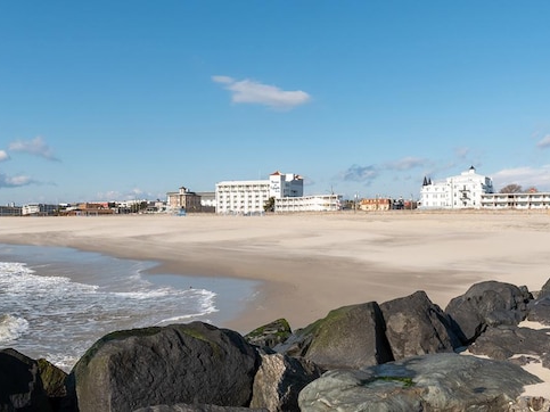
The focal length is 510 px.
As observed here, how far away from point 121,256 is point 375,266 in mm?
15324

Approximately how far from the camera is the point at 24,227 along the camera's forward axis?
68.2 m

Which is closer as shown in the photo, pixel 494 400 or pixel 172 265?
pixel 494 400

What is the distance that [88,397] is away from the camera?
16.6ft

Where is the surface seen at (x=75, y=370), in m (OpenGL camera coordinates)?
(-2.14, -1.77, -5.39)

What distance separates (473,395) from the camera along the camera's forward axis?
5086 millimetres

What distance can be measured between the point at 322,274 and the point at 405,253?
7.77 m

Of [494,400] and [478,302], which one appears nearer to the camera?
[494,400]

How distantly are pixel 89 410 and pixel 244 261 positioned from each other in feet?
61.8

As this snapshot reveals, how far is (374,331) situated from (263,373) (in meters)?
2.03

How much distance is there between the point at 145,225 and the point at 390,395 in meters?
59.2

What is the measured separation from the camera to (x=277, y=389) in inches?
214

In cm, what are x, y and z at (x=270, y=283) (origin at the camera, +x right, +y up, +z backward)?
(-16, -271, -1755)

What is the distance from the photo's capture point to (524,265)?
1977 cm

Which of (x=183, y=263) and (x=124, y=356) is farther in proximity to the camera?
(x=183, y=263)

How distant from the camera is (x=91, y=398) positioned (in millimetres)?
5024

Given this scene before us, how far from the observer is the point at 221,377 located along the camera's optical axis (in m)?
5.48

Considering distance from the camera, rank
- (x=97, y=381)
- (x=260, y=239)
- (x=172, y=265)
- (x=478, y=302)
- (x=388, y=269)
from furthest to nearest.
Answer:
(x=260, y=239) > (x=172, y=265) > (x=388, y=269) > (x=478, y=302) > (x=97, y=381)

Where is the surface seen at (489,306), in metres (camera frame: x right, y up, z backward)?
(3.95, -1.86, -9.40)

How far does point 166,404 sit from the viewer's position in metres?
4.73

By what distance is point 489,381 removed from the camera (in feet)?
17.8

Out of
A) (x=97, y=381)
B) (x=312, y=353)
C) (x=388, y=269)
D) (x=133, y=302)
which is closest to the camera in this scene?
(x=97, y=381)

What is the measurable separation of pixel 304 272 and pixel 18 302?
9.96 m
